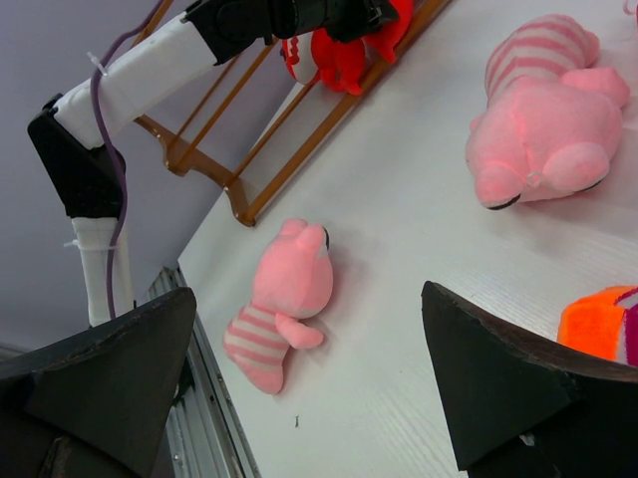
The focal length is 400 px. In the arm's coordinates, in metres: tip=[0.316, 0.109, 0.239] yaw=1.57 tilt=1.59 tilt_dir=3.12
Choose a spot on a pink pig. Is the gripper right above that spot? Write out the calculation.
Pink pig: at (543, 141)
Going straight down, the gripper lands at: (521, 423)
Gap right in the picture ≈ 0.099 m
Gap up in the picture ≈ 0.152 m
Picture right, in the arm's axes = (cos(yaw), sin(yaw)) = (cos(1.57), sin(1.57)) = (0.001, 1.000)
Picture up, in the arm's axes = (-sin(yaw), cos(yaw)) = (-1.000, 0.001)
Move = gap right × picture right + gap up × picture up = 0.099 × (0.001, 1.000) + 0.152 × (-1.000, 0.001) = (-0.152, 0.099) m
New position = tip + move = (0.316, 0.109) + (-0.152, 0.099) = (0.164, 0.208) m
Distance to move = √((-0.152)² + 0.099²) = 0.181 m
Lined up (within 0.02 m)? 0.181 ≥ 0.02, so no
